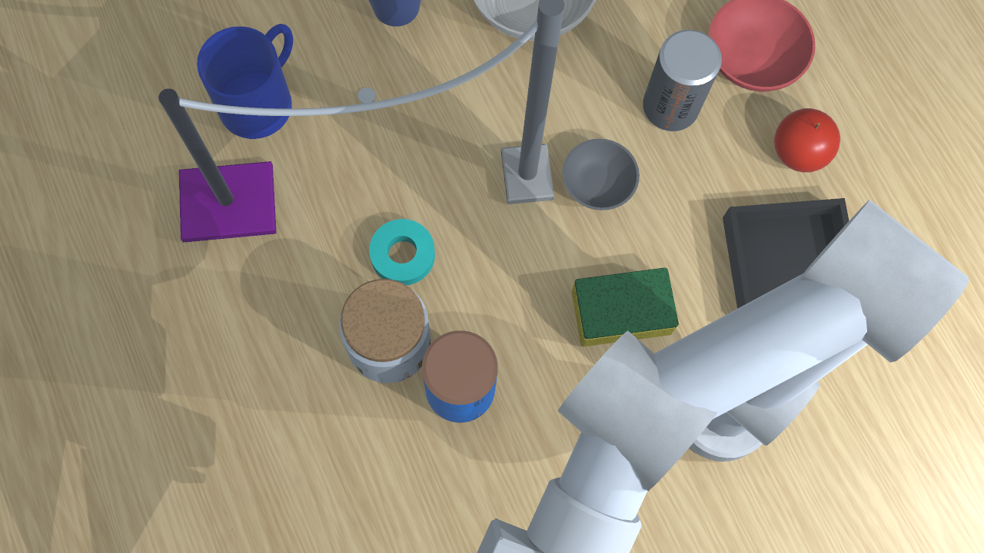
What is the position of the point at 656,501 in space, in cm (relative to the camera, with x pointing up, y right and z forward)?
(-23.4, 17.0, 113.7)

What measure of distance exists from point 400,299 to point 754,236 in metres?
0.413

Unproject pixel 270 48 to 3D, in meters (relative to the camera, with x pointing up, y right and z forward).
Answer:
(0.246, -0.239, 1.180)

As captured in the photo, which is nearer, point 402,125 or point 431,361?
point 431,361

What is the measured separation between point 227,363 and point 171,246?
5.92 inches

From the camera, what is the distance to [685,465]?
3.769ft

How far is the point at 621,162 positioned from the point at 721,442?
13.05 inches

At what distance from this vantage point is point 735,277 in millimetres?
1200

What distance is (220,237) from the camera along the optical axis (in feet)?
3.952

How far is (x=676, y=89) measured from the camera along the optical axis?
3.823 ft

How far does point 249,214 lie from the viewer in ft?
3.951

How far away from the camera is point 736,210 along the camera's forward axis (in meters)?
1.199

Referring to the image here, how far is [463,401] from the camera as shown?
41.48 inches

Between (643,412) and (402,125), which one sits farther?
(402,125)

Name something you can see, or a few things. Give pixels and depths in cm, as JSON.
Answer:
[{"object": "can", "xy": [460, 375], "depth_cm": 106.0}, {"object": "jar", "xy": [385, 330], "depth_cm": 107.7}]

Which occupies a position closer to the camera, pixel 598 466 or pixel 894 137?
pixel 598 466

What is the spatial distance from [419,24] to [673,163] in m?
0.342

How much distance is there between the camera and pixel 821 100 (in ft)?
4.197
